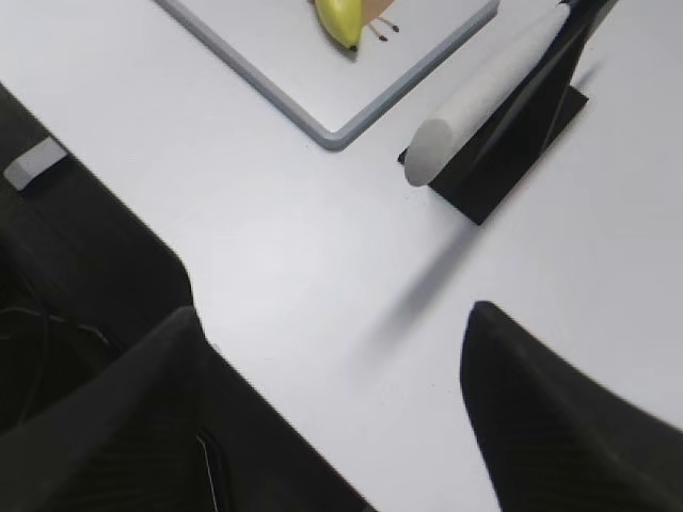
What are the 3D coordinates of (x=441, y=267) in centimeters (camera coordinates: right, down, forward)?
(6.7, 2.1, 35.9)

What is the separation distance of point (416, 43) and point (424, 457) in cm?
31.0

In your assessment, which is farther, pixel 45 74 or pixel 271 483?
pixel 271 483

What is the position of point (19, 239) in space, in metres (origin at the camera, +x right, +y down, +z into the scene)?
(-0.680, 0.007, 1.111)

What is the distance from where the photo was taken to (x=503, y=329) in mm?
103

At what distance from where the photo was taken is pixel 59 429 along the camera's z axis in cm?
7.2

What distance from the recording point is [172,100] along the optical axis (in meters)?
0.38

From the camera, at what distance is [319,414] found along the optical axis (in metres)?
0.31

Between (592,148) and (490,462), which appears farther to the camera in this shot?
(592,148)

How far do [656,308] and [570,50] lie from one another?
0.19 meters

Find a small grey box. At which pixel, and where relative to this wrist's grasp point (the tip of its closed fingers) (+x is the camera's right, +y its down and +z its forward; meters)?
(35,163), offset (-0.666, -0.183, 1.025)

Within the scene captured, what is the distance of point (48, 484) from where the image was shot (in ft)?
0.19

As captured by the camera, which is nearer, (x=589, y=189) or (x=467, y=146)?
(x=467, y=146)

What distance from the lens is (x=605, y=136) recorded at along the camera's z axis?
422 millimetres

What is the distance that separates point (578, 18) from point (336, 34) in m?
0.18

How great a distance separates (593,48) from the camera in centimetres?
45.7

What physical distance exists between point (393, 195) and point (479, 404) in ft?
0.90

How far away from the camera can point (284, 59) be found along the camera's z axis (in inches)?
15.95
